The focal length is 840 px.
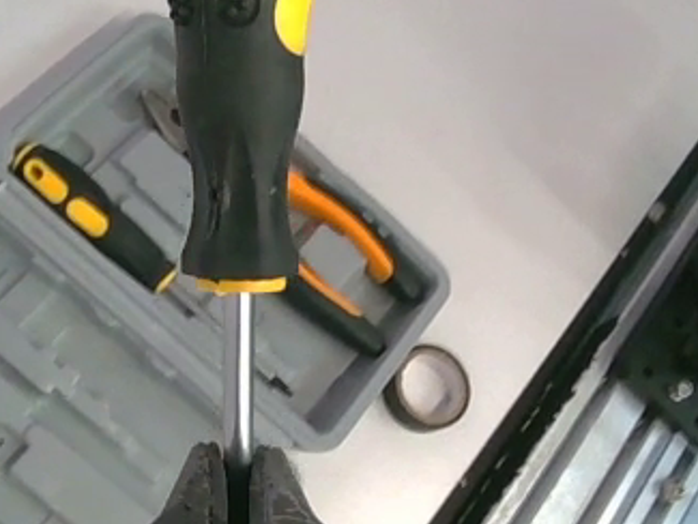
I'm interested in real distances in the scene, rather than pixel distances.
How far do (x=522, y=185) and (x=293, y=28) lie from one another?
385 millimetres

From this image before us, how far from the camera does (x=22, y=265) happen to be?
34.6 centimetres

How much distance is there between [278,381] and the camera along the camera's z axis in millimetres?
373

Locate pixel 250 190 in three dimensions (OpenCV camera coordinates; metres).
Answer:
(-0.015, -0.010, 0.122)

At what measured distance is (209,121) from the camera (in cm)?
12.1

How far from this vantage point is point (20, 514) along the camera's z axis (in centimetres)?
30.8

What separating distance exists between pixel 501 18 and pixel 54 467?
14.78 inches

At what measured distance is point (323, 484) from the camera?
0.377 metres

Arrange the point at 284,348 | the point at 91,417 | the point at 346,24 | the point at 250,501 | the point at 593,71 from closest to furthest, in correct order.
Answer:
the point at 250,501 < the point at 91,417 < the point at 284,348 < the point at 346,24 < the point at 593,71

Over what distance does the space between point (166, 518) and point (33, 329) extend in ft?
0.851

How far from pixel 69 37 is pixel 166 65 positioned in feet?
0.162

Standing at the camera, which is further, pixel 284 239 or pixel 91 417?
pixel 91 417

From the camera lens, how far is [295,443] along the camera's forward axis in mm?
359

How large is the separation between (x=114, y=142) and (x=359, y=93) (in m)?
0.144

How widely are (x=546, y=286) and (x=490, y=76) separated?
0.426 ft

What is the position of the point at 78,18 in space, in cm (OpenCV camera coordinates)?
(-13.4, -12.0, 41.4)

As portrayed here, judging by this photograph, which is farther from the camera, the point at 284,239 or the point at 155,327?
the point at 155,327

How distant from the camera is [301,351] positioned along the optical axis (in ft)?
1.282

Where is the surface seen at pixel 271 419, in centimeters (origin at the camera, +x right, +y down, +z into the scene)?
(-3.4, 6.8, 35.6)

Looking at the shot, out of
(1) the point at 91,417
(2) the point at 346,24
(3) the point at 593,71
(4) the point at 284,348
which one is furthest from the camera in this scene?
(3) the point at 593,71

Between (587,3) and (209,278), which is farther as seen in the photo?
(587,3)

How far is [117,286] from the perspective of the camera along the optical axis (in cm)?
35.0

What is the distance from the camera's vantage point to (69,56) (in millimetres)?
405
